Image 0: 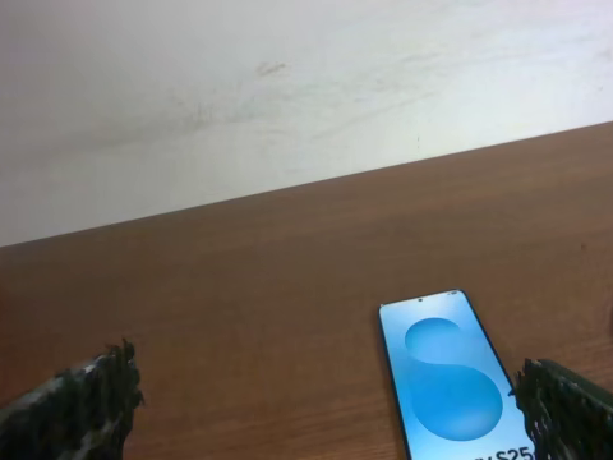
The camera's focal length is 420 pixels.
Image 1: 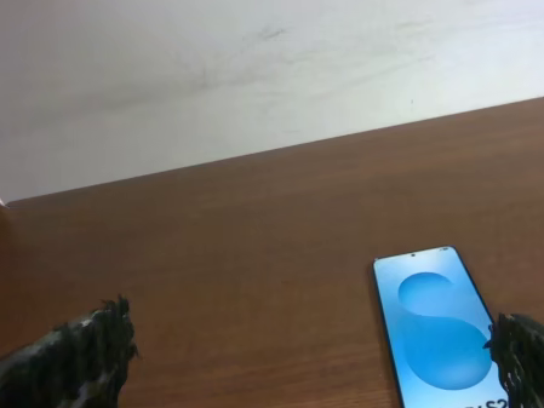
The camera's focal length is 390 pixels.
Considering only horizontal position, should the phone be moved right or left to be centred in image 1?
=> left
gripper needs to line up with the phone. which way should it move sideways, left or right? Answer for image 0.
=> right
